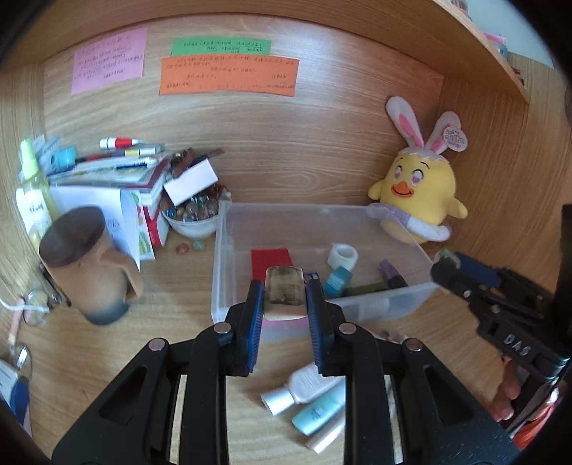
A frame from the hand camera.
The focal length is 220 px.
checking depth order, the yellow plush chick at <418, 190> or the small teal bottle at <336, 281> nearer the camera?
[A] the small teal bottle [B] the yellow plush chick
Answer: A
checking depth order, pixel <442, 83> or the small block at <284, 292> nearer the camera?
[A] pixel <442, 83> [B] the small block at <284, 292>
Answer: B
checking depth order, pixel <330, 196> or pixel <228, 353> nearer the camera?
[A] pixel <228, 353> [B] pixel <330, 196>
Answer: A
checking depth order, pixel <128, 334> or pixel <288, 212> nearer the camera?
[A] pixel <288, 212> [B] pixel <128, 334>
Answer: B
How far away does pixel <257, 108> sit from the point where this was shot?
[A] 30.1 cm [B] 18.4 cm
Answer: A
